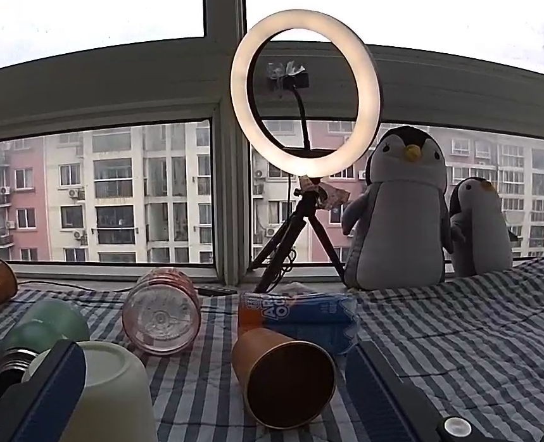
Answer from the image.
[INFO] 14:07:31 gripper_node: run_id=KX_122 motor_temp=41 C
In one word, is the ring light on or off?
On
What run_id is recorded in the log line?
The run_id recorded is KX_122.
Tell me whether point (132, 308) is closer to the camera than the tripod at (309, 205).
yes
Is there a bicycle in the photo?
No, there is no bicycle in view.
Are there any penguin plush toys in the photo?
Yes, there are penguin plush toys near the window.
